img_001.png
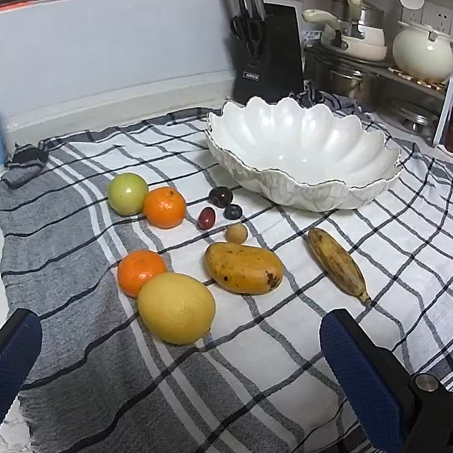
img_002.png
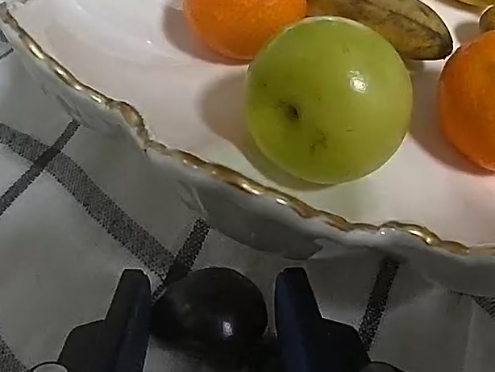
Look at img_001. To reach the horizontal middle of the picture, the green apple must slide right.
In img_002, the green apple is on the right.
